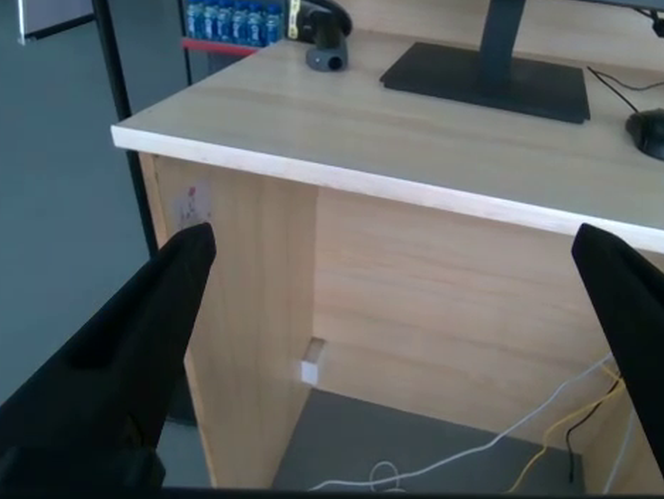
Camera-wise, pixel column 7, row 383 or pixel column 162, row 298, which is closer? Tell me briefly.
Answer:
Pixel column 162, row 298 is nearer.
Is the camera more than 7 m away from pixel column 88, row 40? Answer yes or no.
Answer:
no
Camera-to-pixel column 54, row 131 range? Tell me briefly.
Answer:
I'd estimate 2.34 m.
what is distance of pixel column 503, row 287 to the camera
Tell me briefly.
Answer:
Roughly 0.92 m.
Please estimate how far pixel column 88, row 40 lies from pixel column 503, row 287. Tell me briefly.
Answer:
That's roughly 3.27 m.
Which object lies further away from the lens, pixel column 252, row 98 or pixel column 9, row 299? Tell me briefly.
Answer:
Pixel column 9, row 299 is the more distant one.
